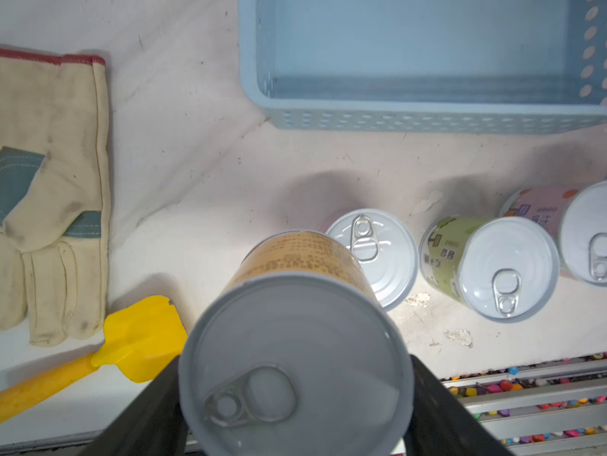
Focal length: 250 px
the spot at pixel (537,27) observed depth	0.24 metres
the yellow can near (294,347) observed depth	0.08 metres
the spot at pixel (426,16) observed depth	0.23 metres
the spot at pixel (367,323) observed depth	0.08 metres
the spot at pixel (380,235) observed depth	0.19 metres
the spot at pixel (29,392) observed depth	0.23 metres
distance camera to the spot at pixel (500,177)	0.25 metres
